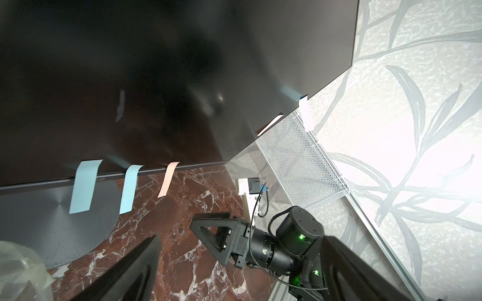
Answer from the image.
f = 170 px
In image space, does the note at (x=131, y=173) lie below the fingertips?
Nope.

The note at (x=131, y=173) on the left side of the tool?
Yep.

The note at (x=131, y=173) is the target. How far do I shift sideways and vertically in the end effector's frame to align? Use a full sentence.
The gripper should go 16.3 centimetres to the left and 5.8 centimetres down.

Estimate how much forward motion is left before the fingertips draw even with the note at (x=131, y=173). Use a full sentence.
Depth-wise, along the approach, the note at (x=131, y=173) lies in front of the fingers by 14.9 centimetres.

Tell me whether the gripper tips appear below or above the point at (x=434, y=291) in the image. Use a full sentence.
The gripper tips appear above the point at (x=434, y=291) in the image.

